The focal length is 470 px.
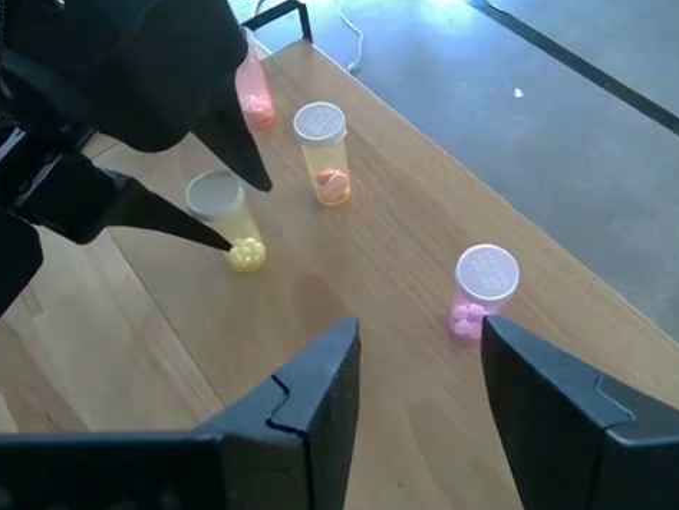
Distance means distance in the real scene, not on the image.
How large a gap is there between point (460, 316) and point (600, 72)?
1.772m

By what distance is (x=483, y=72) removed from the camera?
1.657m

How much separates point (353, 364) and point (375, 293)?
171 millimetres

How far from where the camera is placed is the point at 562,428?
6.7cm

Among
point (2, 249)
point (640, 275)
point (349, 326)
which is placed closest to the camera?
point (349, 326)

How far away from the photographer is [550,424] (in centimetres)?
7.1

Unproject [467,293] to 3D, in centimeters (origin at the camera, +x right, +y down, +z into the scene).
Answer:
(5.4, 1.6, 19.1)

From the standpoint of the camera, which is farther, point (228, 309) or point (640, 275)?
point (640, 275)

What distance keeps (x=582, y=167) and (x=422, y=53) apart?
0.735 meters

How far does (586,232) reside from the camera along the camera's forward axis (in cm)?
130.2

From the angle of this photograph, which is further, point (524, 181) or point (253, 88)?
point (524, 181)

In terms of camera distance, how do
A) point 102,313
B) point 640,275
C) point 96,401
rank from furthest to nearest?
point 640,275
point 102,313
point 96,401

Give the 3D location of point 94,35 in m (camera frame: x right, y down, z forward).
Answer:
(-0.068, -0.061, 0.136)

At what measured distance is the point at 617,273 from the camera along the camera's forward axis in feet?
4.032

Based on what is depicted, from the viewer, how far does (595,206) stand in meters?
1.343

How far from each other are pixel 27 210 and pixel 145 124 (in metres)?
0.050

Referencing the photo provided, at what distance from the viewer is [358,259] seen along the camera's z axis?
0.272m

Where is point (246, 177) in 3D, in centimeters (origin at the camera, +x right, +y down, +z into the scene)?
(-5.0, -4.2, 26.2)

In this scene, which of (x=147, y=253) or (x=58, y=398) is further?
(x=58, y=398)

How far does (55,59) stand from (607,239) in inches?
56.37

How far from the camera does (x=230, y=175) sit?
0.229 metres

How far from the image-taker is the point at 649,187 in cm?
135.3

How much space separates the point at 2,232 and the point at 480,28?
6.444 ft
